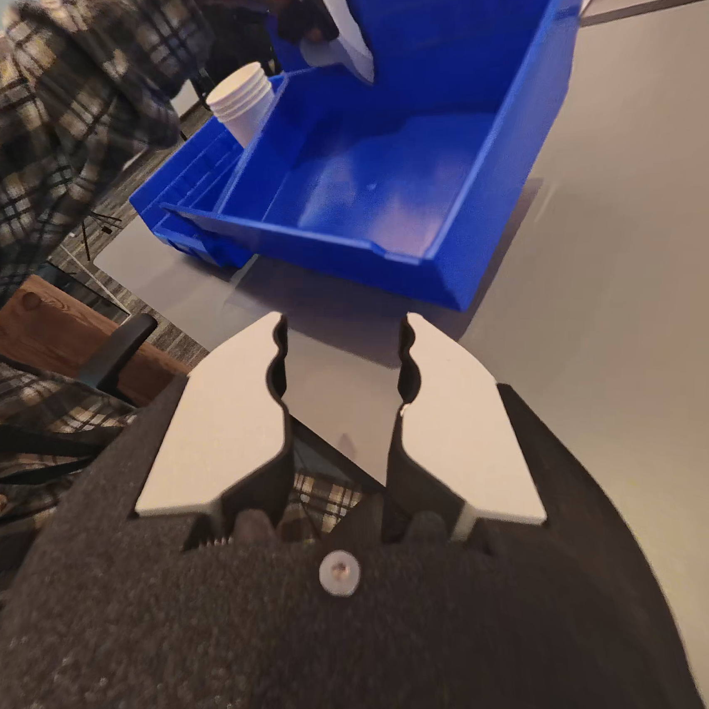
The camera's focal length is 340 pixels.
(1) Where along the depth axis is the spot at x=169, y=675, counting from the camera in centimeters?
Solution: 4
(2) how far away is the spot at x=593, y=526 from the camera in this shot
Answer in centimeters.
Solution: 6
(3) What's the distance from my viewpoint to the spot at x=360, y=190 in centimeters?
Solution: 31
